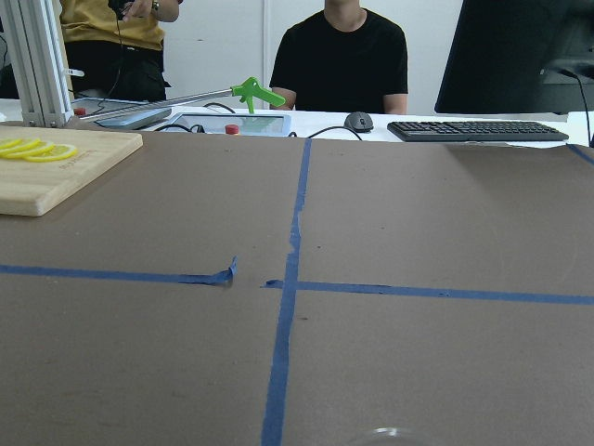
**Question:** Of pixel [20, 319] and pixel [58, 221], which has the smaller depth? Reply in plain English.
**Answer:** Pixel [20, 319].

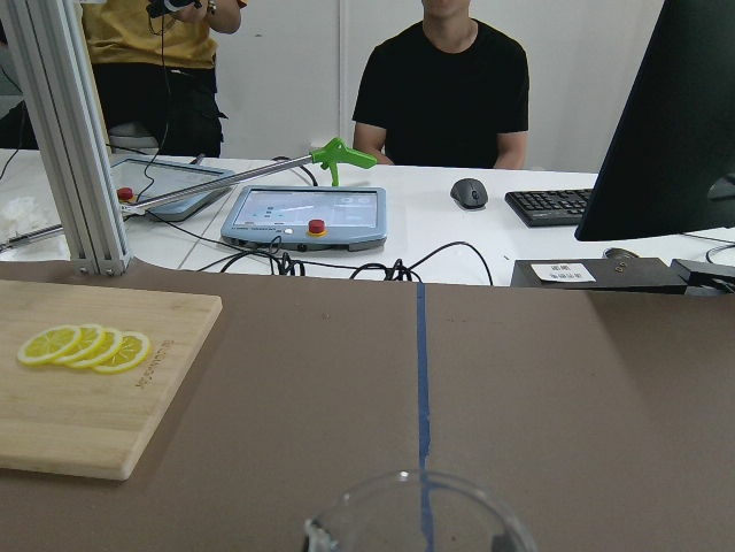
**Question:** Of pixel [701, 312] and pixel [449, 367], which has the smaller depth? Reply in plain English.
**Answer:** Pixel [449, 367].

